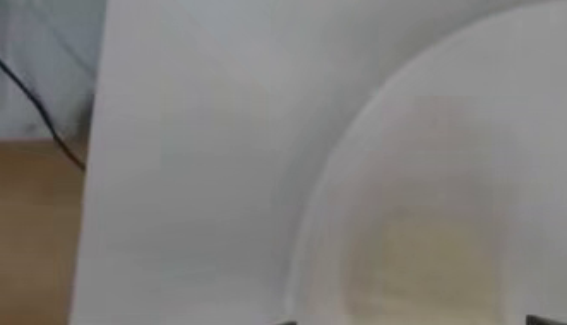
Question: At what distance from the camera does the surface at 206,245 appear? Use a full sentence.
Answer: The camera sees the surface at 206,245 at a depth of 28.9 cm.

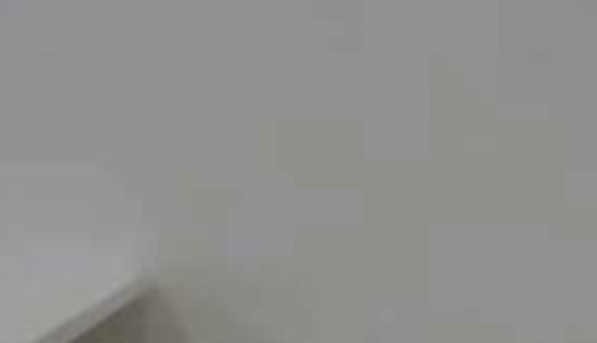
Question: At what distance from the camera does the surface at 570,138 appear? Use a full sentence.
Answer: The camera sees the surface at 570,138 at a depth of 63.0 cm.

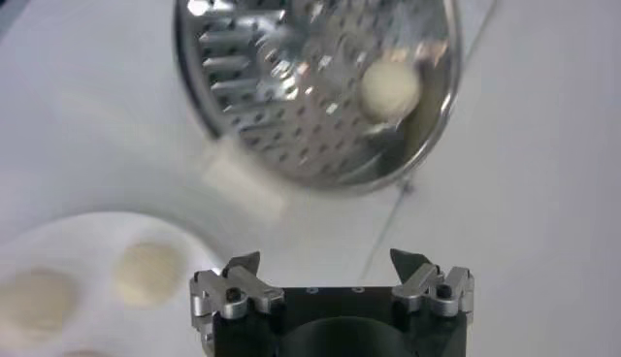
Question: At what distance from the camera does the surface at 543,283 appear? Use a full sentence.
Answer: The camera sees the surface at 543,283 at a depth of 44.2 cm.

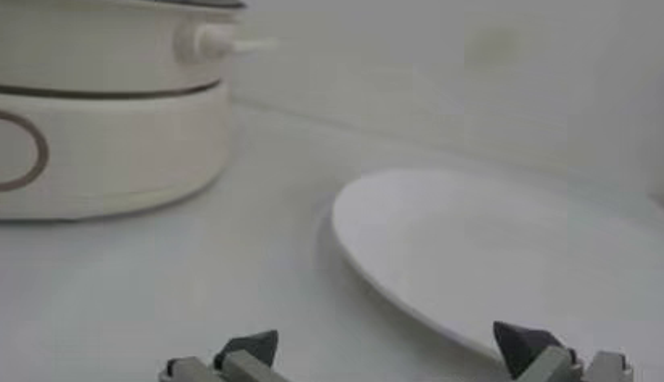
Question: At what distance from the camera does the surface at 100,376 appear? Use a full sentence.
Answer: The camera sees the surface at 100,376 at a depth of 24.6 cm.

